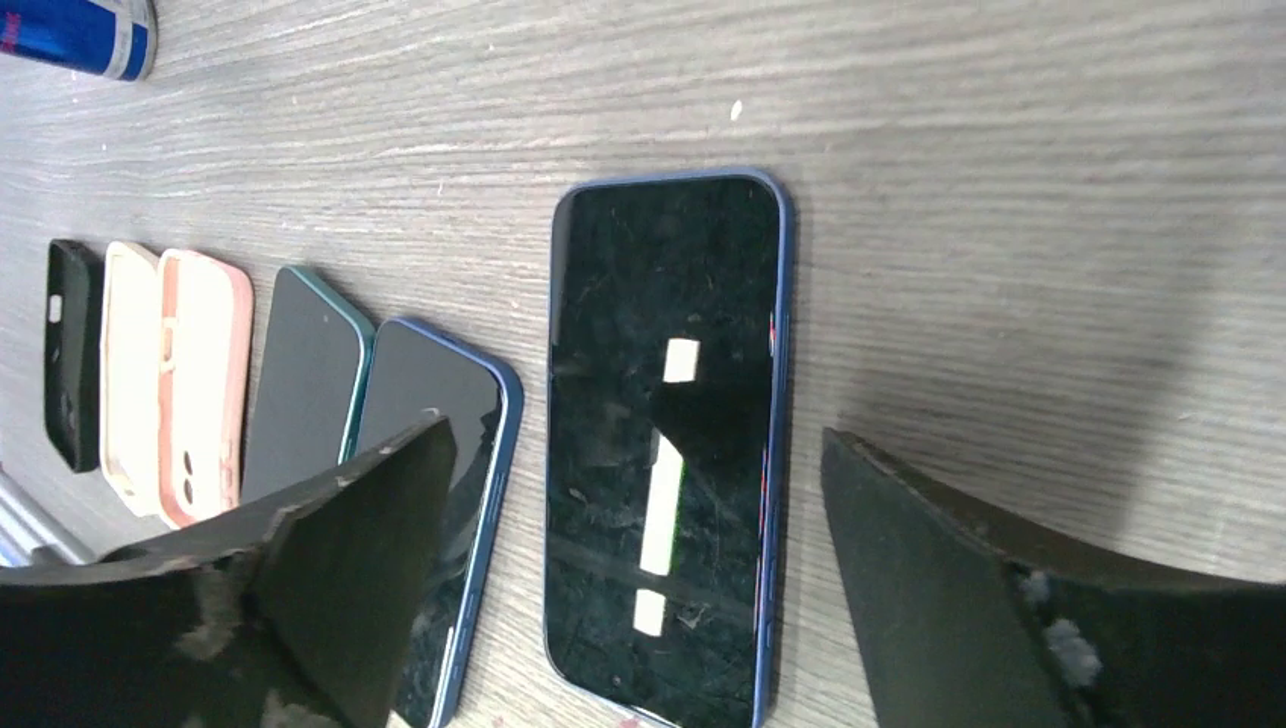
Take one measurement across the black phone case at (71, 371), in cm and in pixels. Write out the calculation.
Actual span ≈ 15.7 cm
Edges: (69, 466), (75, 243)
Apparent span = √((75 - 69)² + (466 - 243)²) = 223 px
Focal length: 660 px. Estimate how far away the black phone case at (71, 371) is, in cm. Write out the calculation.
Distance = focal length × actual span / apparent span = 660 × 15.7 / 223 = 46.5 cm
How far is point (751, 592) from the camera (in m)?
0.16
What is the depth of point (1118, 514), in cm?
12.4
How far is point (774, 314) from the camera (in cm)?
15.5
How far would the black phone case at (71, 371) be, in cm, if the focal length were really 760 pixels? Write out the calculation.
Distance = focal length × actual span / apparent span = 760 × 15.7 / 223 = 53.5 cm
